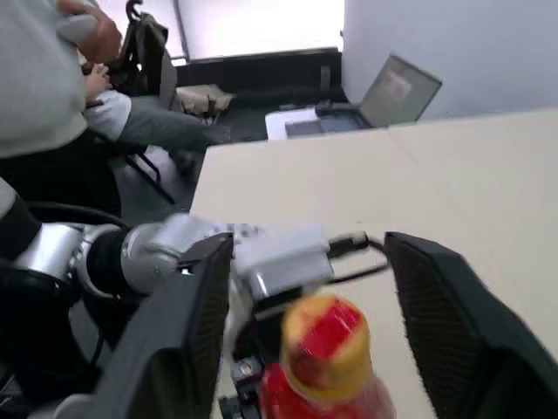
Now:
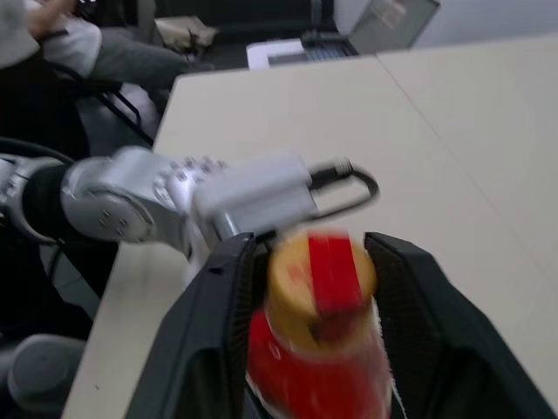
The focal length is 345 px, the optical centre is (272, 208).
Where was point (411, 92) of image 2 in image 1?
[422, 163]
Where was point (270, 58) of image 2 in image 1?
[287, 125]
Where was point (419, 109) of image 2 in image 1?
[432, 180]
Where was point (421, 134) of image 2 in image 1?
[435, 205]
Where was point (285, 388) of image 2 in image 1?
out of view
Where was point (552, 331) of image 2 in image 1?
out of view
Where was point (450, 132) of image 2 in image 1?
[462, 202]
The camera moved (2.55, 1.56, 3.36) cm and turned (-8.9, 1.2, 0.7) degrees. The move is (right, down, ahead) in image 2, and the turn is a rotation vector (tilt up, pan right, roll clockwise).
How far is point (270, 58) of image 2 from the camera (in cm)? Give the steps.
In image 1: (287, 125)
Lens distortion: small
Without the rotation = (287, 125) rotated by (8.9, -1.2, -0.7) degrees = (279, 66)
Parallax in x = 279 - 270 = 9 px, too small to triangulate
Depth by eye ≈ 98.6 cm
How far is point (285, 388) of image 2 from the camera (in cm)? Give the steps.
In image 1: out of view, so can't triangulate
Depth by eye ≈ 10.4 cm
